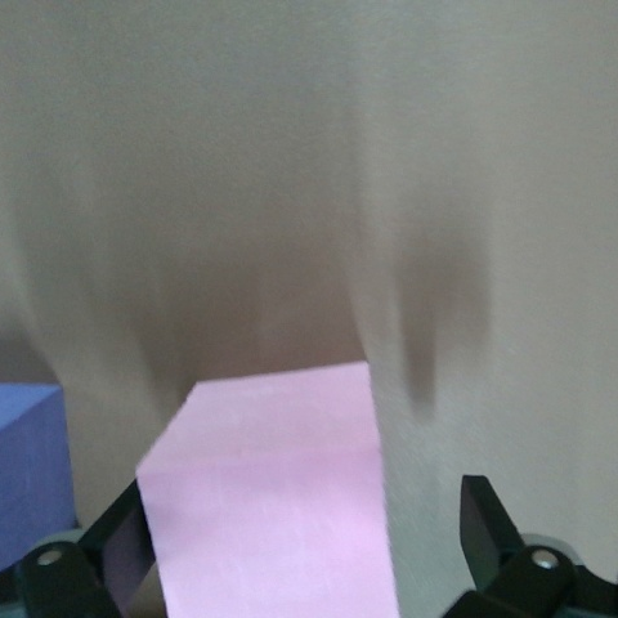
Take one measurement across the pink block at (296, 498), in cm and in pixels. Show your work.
Physical size ~ 5.9 cm
Endpoints: (147, 516), (381, 489)
Size in pixels = sqrt((381 - 147)**2 + (516 - 489)**2) = 236 px
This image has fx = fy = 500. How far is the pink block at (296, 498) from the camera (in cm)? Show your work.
Depth = focal length * physical size / size in pixels = 500 * 5.9 / 236 = 12.5 cm
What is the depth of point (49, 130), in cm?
16.0
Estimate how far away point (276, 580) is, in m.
0.13
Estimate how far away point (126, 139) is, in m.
0.16
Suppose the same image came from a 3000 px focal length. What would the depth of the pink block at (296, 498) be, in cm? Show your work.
Depth = focal length * physical size / size in pixels = 3000 * 5.9 / 236 = 75.0 cm
